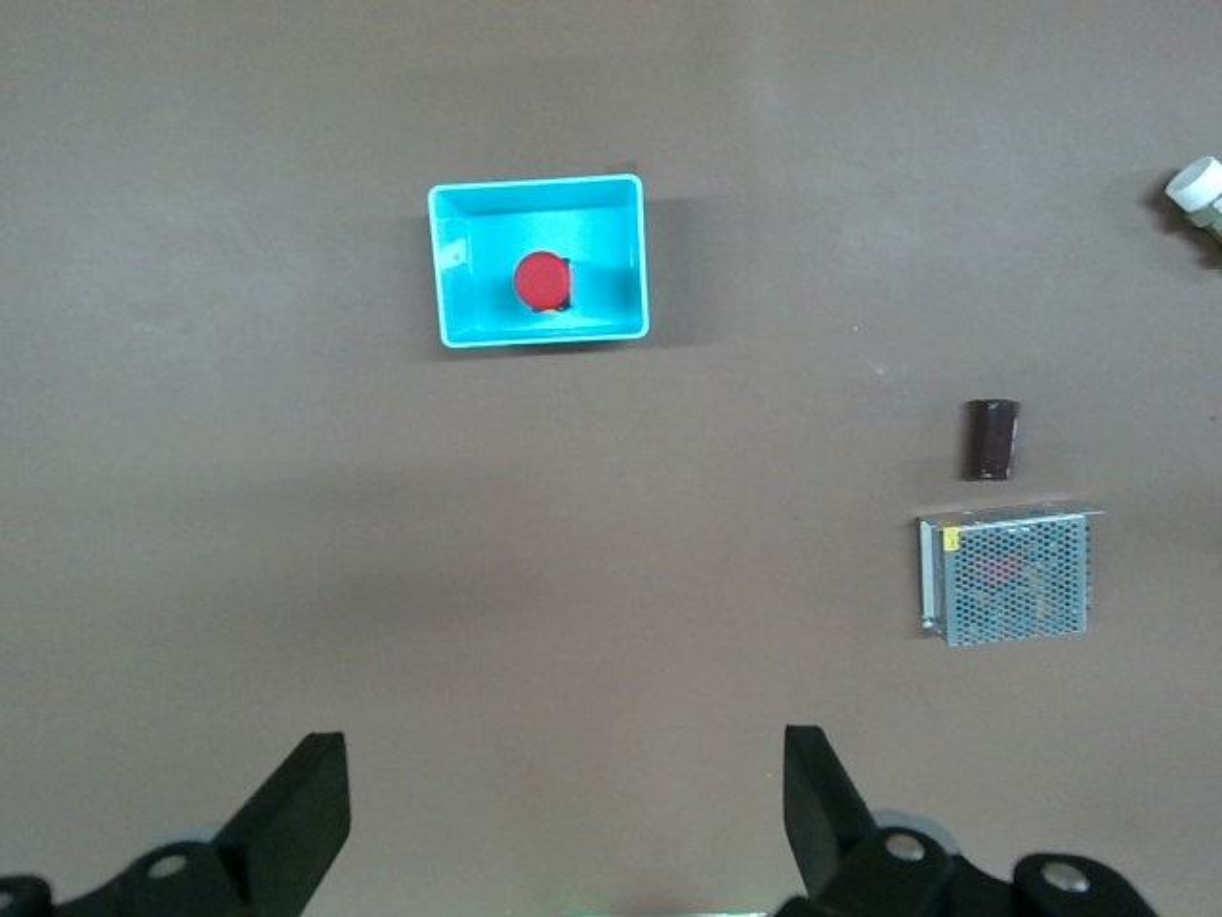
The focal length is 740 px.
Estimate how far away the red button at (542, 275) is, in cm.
47.7
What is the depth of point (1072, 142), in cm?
54.5
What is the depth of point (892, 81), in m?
0.539
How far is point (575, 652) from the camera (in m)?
0.626
